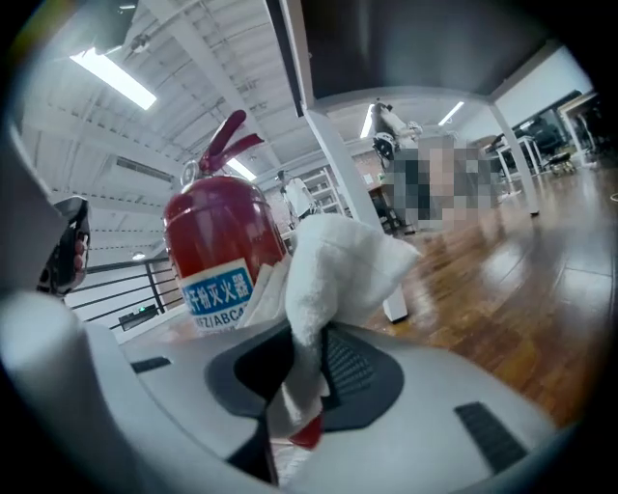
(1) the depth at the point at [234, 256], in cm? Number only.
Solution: 11.5
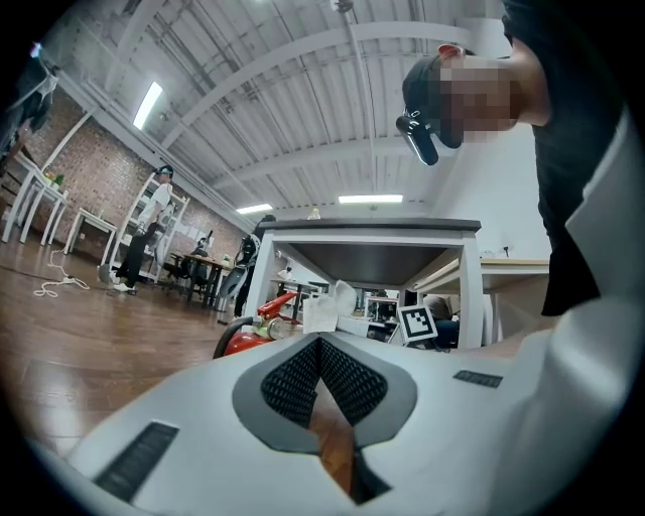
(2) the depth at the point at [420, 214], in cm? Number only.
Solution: 329.5
